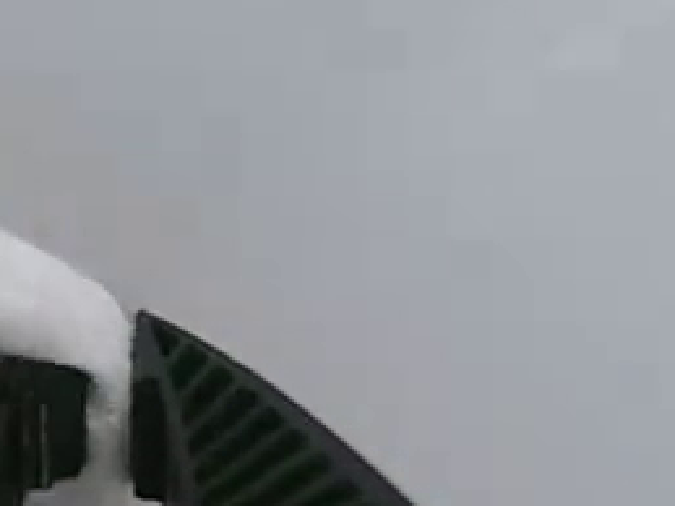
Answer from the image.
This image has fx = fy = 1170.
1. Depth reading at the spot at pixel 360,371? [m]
0.713 m
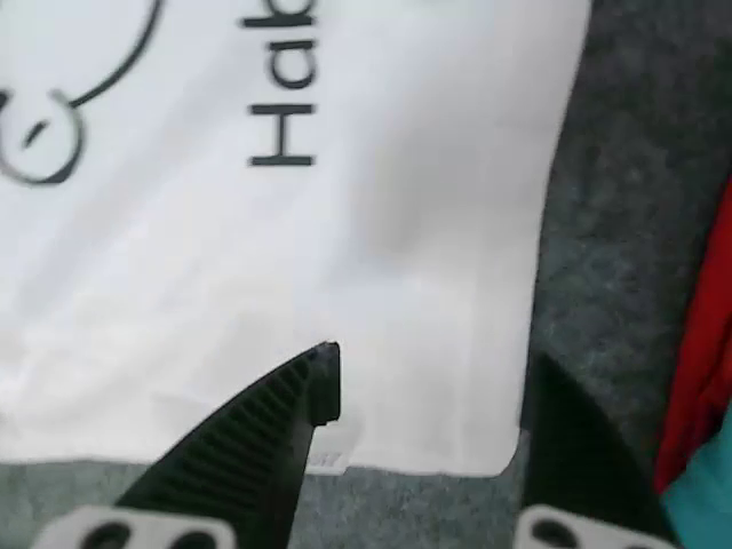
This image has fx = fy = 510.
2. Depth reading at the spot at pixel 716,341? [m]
0.154 m
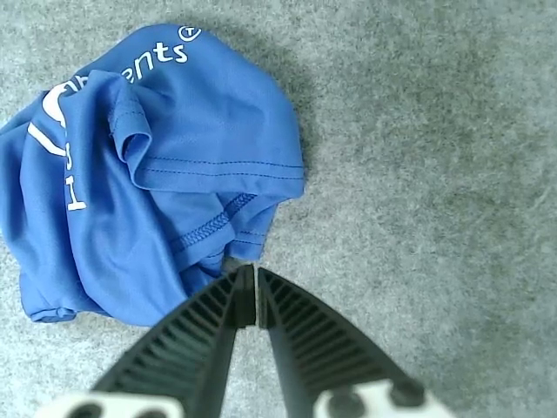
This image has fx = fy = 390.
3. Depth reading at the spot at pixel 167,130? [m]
0.197 m
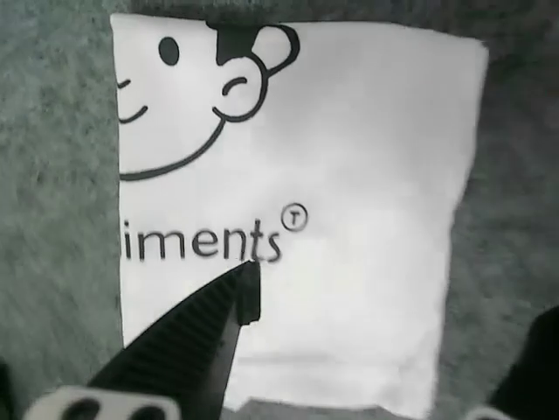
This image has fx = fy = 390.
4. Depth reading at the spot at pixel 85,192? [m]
0.201 m
